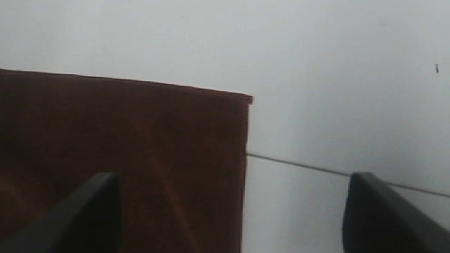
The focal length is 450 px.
Operator: Checking alignment with the brown plush towel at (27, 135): does the arm go left or right? Return JSON.
Robot: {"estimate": "left"}
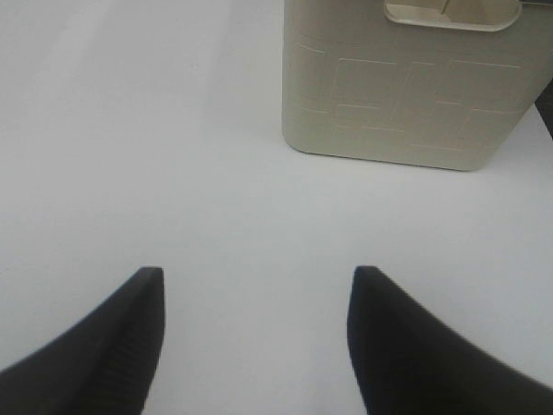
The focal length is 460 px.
Operator: Checking alignment with the beige bin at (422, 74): does the arm go left or right? Return JSON.
Robot: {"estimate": "right"}
